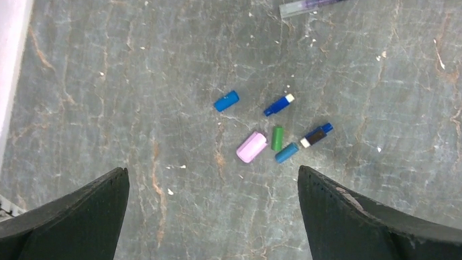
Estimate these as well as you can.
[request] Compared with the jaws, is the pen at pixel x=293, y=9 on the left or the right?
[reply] Right, as far as I can tell.
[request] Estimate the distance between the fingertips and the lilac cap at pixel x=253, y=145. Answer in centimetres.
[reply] Looks like 22.7cm.
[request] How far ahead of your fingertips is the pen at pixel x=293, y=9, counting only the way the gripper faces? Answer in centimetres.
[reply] 24.6cm from the fingertips.
